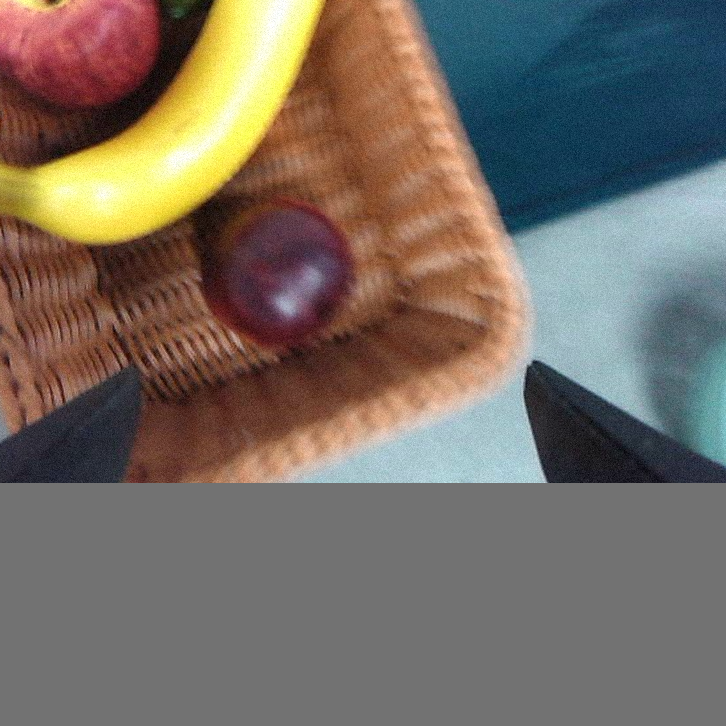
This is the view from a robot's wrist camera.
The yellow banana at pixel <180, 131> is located six inches from the end effector's fingertips.
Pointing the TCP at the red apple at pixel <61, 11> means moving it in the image up.
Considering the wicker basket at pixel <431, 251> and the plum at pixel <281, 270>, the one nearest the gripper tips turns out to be the plum.
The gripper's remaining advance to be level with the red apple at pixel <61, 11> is five inches.
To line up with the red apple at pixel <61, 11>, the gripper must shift left.
